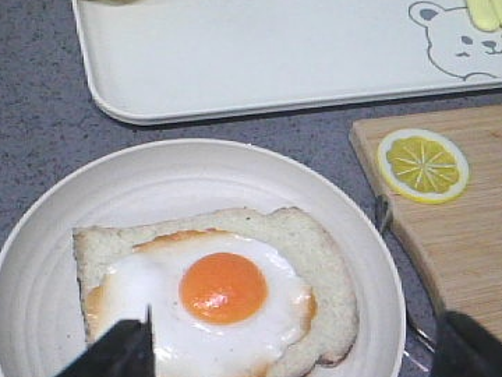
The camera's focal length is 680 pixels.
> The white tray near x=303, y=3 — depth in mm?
Approximately 537 mm.
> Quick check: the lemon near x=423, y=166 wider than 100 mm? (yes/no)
No.
